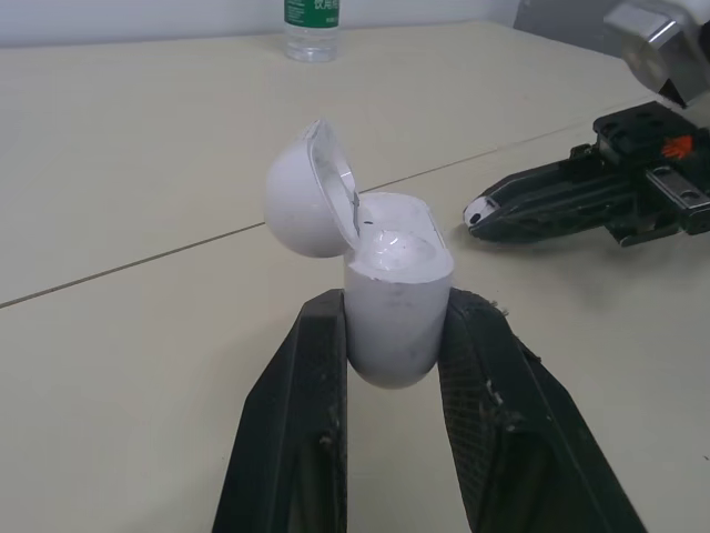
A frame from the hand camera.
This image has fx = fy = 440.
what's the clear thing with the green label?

It's a plastic bottle.

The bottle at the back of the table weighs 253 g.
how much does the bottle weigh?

The bottle weighs 253 g.

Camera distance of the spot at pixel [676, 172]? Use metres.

0.192

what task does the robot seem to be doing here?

Opening or closing a small case

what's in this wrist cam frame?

A dark gripper holds an open glossy white case above a pale tabletop, with a second robot gripper to the right and a clear bottle with a green label at the back.

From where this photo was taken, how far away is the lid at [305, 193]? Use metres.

0.075

